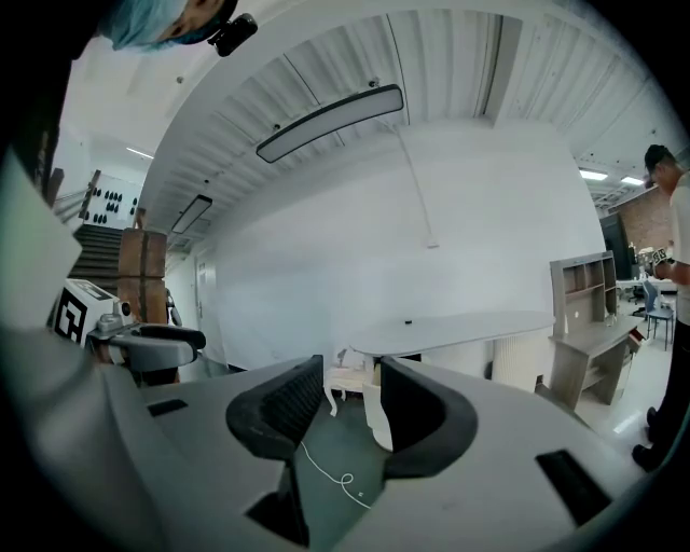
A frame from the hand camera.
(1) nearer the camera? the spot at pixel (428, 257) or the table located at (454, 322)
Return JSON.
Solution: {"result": "table located at (454, 322)"}
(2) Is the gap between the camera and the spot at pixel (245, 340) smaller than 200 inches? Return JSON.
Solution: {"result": true}
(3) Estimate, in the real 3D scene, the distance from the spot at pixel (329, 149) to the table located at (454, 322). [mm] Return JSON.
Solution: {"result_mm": 2020}
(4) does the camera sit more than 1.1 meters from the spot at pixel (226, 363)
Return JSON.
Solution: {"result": true}
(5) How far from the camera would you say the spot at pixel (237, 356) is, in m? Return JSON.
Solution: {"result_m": 1.939}
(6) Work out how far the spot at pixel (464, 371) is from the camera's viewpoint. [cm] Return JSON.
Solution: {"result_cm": 100.1}
